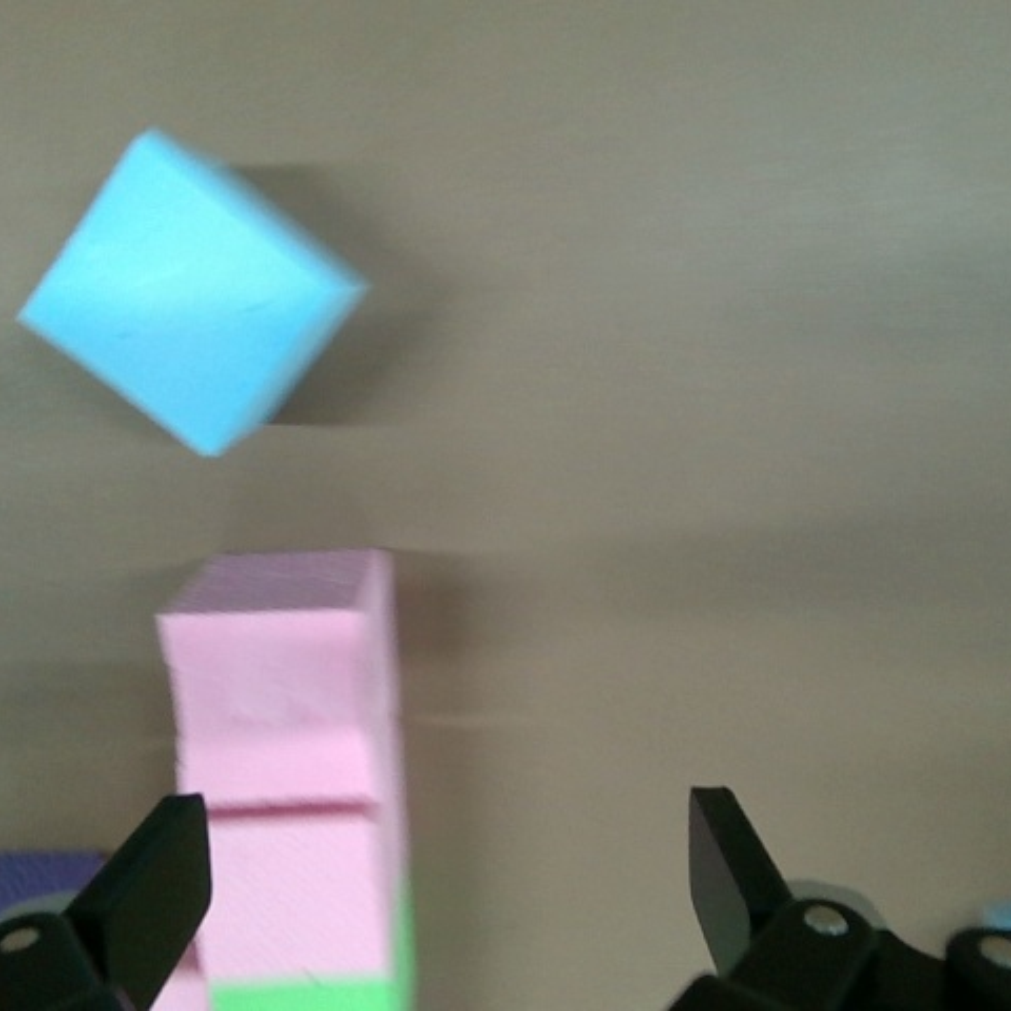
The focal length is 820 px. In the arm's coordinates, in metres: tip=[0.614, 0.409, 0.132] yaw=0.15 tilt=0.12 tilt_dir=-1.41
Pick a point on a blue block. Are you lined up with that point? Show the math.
Blue block: at (188, 293)
Going straight down, the gripper lands at: (469, 586)
Gap right in the picture ~ -0.068 m
Gap up in the picture ~ 0.102 m
Picture right, in the arm's axes = (cos(yaw), sin(yaw)) = (cos(0.15), sin(0.15)) = (0.989, 0.149)
Picture up, in the arm's axes = (-sin(yaw), cos(yaw)) = (-0.149, 0.989)
Move = gap right * picture right + gap up * picture up = -0.068 * (0.989, 0.149) + 0.102 * (-0.149, 0.989) = (-0.082, 0.091) m
Goal = tip + move = (0.614, 0.409) + (-0.082, 0.091) = (0.532, 0.500) m
Distance to move = sqrt((-0.082)**2 + 0.091**2) = 0.122 m
Lined up (within 0.02 m)? 0.122 >= 0.02, so no
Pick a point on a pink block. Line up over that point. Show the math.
Pink block: at (300, 910)
Going straight down, the gripper lands at: (469, 586)
Gap right in the picture ~ -0.054 m
Gap up in the picture ~ -0.088 m
Picture right, in the arm's axes = (cos(yaw), sin(yaw)) = (cos(0.15), sin(0.15)) = (0.989, 0.149)
Picture up, in the arm's axes = (-sin(yaw), cos(yaw)) = (-0.149, 0.989)
Move = gap right * picture right + gap up * picture up = -0.054 * (0.989, 0.149) + (-0.088) * (-0.149, 0.989) = (-0.040, -0.095) m
Goal = tip + move = (0.614, 0.409) + (-0.040, -0.095) = (0.574, 0.314) m
Distance to move = sqrt((-0.040)**2 + (-0.095)**2) = 0.103 m
Lined up before moving (within 0.02 m)? 0.103 >= 0.02, so no
